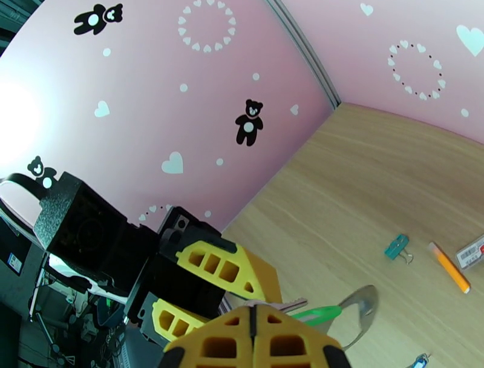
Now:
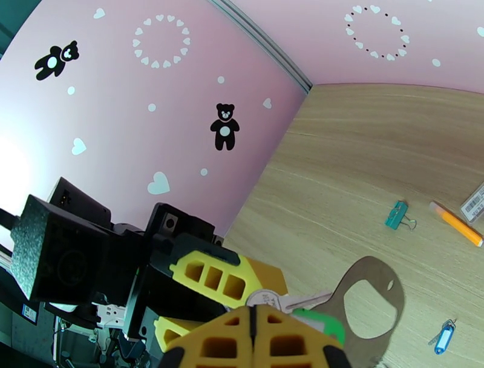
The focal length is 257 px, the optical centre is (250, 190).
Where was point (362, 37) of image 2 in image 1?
[401, 71]
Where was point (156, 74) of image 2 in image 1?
[195, 56]
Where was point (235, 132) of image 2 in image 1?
[258, 130]
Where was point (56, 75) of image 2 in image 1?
[95, 33]
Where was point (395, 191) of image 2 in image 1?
[400, 224]
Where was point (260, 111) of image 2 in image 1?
[286, 115]
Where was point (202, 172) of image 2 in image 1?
[218, 162]
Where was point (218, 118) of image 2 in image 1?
[244, 113]
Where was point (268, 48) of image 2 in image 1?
[307, 57]
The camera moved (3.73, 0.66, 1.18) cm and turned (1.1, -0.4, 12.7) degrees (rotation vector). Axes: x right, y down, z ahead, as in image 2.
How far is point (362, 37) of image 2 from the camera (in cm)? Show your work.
Match in image 1: (401, 71)
Lens distortion: too large to triangulate
Estimated depth ≈ 51.2 cm
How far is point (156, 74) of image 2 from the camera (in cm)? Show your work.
Match in image 1: (195, 56)
Lens distortion: too large to triangulate
Estimated depth ≈ 64.4 cm
